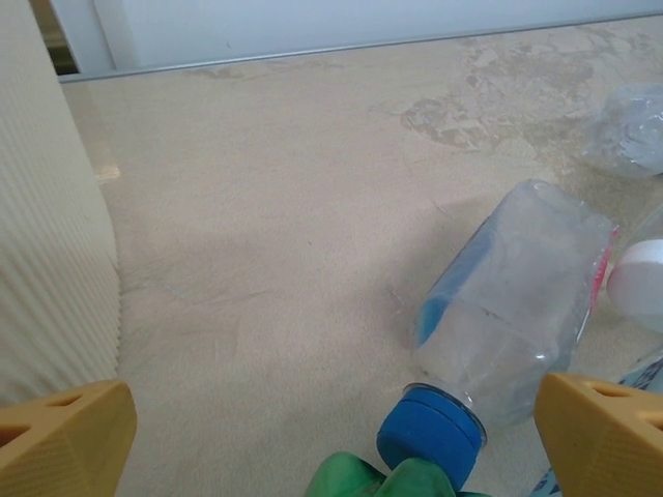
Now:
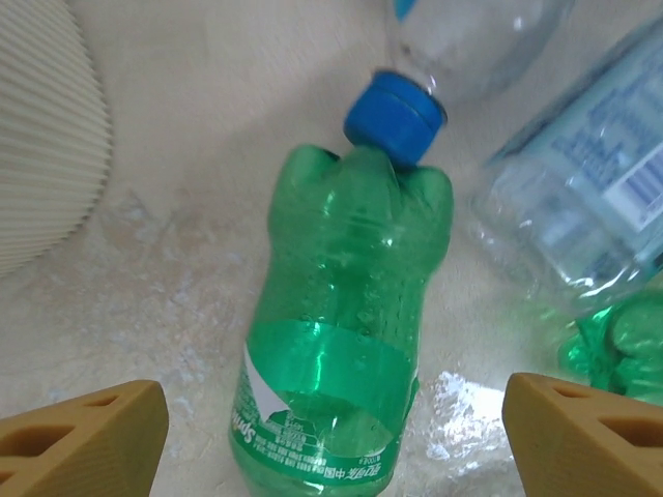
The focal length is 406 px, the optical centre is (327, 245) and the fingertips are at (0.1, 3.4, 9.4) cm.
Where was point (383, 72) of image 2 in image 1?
[415, 386]
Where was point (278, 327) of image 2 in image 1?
out of view
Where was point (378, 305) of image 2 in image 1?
out of view
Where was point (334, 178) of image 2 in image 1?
[385, 493]
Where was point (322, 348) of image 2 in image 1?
out of view
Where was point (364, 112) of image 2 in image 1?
[402, 424]
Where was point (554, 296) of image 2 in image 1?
out of view
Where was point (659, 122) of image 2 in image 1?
out of view
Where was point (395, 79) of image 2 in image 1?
[428, 393]
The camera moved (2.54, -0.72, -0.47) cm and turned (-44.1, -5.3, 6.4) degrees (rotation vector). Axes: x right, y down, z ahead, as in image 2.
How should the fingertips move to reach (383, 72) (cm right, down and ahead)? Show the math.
Match in image 1: (415, 386)
Lens distortion: small
Without the rotation = (415, 386) rotated by (44.1, 5.3, -6.4) degrees = (460, 41)
Parallax in x = 460 - 383 = 77 px
Pixels from centre = 460 - 327 = 133 px
Depth = (focal length * move right - pixels from centre * move ahead) / parallax = (406 * 2.54 - 133 * (-0.47)) / 77 = (1031.24 - (-62.51)) / 77 = 1093.75 / 77 = 14.2 cm
Right of the camera = (x - centre x) * depth / focal length = (383 - 327) * 14.2 / 406 = 2.0 cm
Down from the camera = (y - centre y) * depth / focal length = (72 - 245) * 14.2 / 406 = -6.1 cm
Offset = (right, down, depth) - fingertips = (2.0, -6.1, 14.2) - (0.1, 3.4, 9.4) = (1.9, -9.5, 4.8) cm
Between the fingers? no
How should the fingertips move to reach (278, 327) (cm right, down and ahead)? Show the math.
Match in image 1: out of view, so can't triangulate
Estimated depth: about 12.3 cm
Right of the camera = (x - centre x) * depth / focal length = (278 - 327) * 12.3 / 406 = -1.5 cm
Down from the camera = (y - centre y) * depth / focal length = (327 - 245) * 12.3 / 406 = 2.5 cm
Offset = (right, down, depth) - fingertips = (-1.5, 2.5, 12.3) - (0.1, 3.4, 9.4) = (-1.6, -0.9, 2.9) cm
Between the fingers? no
